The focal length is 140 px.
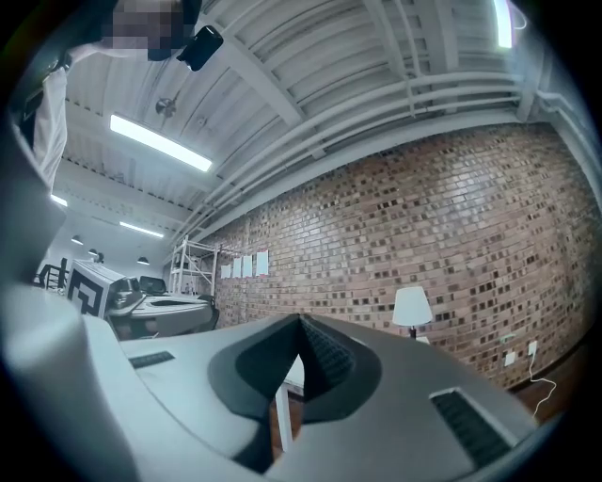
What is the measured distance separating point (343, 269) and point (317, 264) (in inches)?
9.63

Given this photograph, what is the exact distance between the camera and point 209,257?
8.219ft

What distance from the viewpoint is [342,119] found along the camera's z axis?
1.248 metres

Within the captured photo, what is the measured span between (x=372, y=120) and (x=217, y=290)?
3077 mm

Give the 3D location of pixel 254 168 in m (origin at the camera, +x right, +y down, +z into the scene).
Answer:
(-0.663, -1.026, 1.858)

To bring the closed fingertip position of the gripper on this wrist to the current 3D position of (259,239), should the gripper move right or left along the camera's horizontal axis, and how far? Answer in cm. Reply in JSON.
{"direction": "left", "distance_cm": 52.1}

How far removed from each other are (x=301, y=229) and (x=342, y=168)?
2.510ft

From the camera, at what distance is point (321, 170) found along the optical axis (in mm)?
1496

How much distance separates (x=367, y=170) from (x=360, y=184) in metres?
0.158

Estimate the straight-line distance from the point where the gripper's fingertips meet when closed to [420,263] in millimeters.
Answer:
1088

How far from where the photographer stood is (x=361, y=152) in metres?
1.266

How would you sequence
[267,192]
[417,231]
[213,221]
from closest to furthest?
1. [417,231]
2. [267,192]
3. [213,221]

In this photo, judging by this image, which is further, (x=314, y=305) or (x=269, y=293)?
(x=269, y=293)

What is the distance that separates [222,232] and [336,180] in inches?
84.62

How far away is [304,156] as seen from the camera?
4.574 ft

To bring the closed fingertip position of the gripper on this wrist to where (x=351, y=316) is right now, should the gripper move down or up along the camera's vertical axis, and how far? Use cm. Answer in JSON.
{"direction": "down", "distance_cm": 53.5}

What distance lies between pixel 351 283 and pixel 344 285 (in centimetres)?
5.5

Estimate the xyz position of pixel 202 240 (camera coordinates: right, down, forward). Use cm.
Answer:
(-231.7, 2.8, 296.5)

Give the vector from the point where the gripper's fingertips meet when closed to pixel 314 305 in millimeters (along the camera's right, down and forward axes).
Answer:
(128, 515, 1040)

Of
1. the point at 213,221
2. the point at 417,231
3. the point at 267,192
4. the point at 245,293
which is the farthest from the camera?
the point at 213,221

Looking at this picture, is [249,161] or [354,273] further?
[249,161]

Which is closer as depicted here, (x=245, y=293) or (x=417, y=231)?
(x=417, y=231)

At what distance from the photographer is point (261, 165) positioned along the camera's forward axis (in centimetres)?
180.7

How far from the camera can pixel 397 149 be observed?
105.5 cm

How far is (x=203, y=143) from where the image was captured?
57.07 inches

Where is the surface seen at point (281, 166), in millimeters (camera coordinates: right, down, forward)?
(-217, -846, 1521)

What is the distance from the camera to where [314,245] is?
1.307 metres
